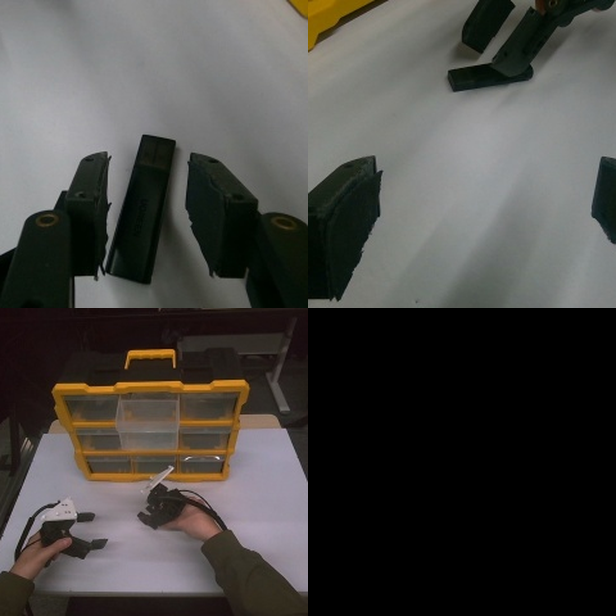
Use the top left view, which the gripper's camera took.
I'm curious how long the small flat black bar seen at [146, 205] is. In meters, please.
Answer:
0.055m
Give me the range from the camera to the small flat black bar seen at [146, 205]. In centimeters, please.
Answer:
10.1cm
